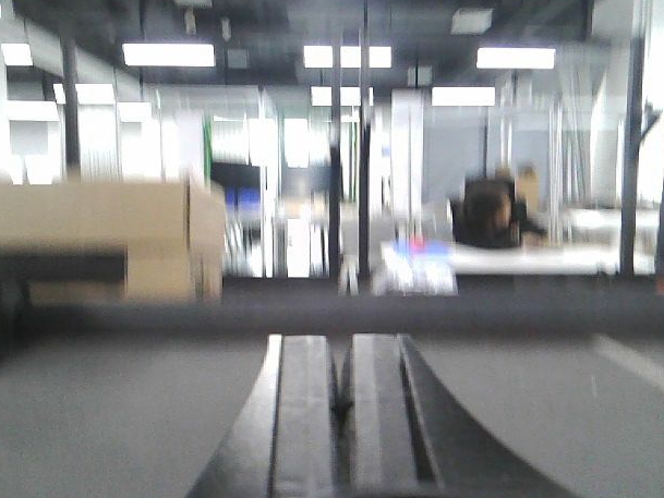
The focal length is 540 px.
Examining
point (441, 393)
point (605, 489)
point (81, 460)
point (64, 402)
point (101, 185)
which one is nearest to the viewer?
point (441, 393)

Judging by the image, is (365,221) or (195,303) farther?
(365,221)

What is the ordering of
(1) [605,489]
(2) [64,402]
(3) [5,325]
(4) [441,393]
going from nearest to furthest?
(4) [441,393] < (1) [605,489] < (2) [64,402] < (3) [5,325]

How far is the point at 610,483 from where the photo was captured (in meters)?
0.506

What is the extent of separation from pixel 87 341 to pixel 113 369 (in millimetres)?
163

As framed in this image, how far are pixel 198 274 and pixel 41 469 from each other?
0.512 metres

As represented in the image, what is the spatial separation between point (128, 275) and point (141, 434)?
415 mm

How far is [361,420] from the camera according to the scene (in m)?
0.083

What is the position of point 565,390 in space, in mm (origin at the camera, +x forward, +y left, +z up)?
(719, -306, -186)

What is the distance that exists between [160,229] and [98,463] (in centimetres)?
48.2

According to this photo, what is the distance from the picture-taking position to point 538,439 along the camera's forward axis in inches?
23.24

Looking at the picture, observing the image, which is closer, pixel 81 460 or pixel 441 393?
pixel 441 393

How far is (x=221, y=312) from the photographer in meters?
0.944

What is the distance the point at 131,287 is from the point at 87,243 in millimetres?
108

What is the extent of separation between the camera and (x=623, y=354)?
34.01 inches

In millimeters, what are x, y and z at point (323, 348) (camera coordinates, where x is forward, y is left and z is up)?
(100, 2, -18)

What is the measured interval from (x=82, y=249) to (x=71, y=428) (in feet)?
1.368

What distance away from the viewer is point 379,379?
0.092 meters

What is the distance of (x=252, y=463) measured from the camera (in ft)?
0.249

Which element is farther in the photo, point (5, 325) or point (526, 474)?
point (5, 325)

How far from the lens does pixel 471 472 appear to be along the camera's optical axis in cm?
7.0

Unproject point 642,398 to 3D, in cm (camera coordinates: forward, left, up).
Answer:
(69.0, -39.0, -18.8)

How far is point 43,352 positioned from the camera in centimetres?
92.3
